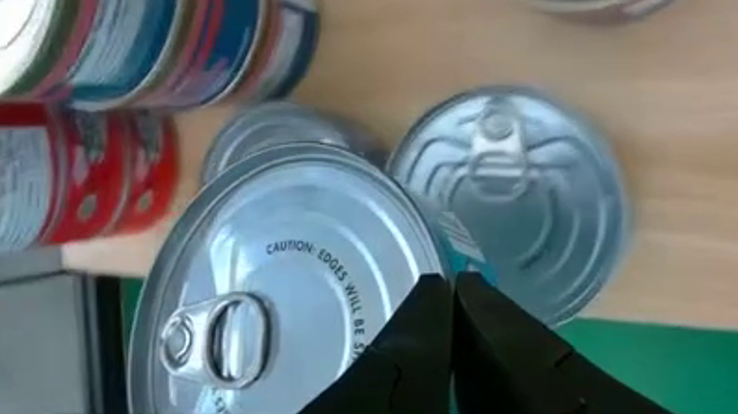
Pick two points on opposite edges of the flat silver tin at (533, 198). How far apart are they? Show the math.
Actual size ≈ 8.1 cm
Edge pixels: (426, 115), (617, 263)
Size in the image = sqrt((617 - 426)^2 + (263 - 115)^2) = 242 px
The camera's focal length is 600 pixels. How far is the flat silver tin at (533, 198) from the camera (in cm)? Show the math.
Distance = focal length * actual size / size in the image = 600 * 8.1 / 242 = 20.1 cm
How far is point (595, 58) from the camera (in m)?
0.217
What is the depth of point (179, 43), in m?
0.198
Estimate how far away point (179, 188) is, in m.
0.309
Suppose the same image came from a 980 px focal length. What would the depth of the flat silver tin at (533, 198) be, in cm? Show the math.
Distance = focal length * actual size / size in the image = 980 * 8.1 / 242 = 32.8 cm
